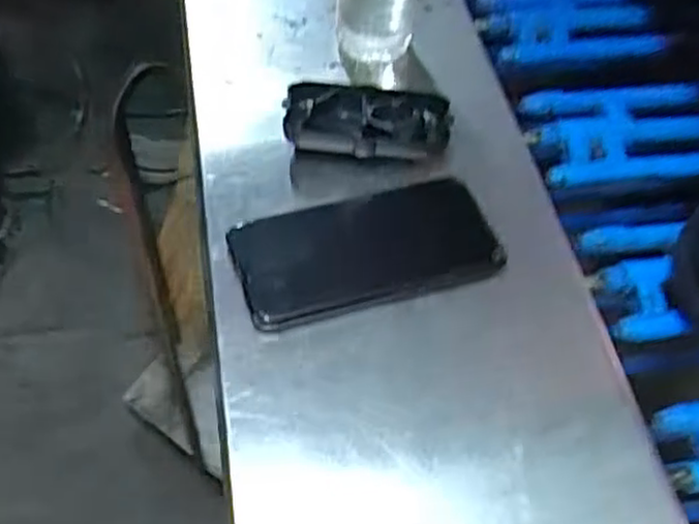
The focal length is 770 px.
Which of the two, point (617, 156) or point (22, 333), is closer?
point (617, 156)

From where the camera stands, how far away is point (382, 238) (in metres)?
0.488

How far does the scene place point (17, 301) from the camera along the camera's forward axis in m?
1.298

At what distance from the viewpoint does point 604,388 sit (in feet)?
1.448

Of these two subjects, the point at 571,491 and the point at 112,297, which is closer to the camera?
the point at 571,491

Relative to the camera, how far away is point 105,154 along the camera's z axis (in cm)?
145.5

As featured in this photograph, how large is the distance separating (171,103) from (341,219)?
113.0 cm

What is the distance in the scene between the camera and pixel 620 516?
0.397 metres

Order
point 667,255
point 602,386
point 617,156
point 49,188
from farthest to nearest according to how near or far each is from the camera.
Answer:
1. point 49,188
2. point 617,156
3. point 667,255
4. point 602,386

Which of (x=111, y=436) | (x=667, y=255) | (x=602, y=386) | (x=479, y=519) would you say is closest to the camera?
(x=479, y=519)

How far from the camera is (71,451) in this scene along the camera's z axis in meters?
1.193

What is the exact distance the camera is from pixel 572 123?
0.645 meters

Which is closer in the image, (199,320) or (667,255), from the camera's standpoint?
(667,255)

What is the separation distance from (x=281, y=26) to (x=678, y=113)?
0.339 meters

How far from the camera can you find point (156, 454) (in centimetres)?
116.0

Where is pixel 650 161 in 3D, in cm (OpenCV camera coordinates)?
(23.4, -7.7, 62.2)

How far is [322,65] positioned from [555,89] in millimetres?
212

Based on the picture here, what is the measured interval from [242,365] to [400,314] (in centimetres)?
10.0

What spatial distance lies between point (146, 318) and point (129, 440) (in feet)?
0.668

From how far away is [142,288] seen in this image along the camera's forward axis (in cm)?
128.2

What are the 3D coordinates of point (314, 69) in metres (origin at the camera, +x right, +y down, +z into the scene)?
(-0.028, -0.147, 0.601)

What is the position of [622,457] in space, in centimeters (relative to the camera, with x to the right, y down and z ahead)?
(14.7, 10.6, 41.7)

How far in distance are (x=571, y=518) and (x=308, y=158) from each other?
277mm
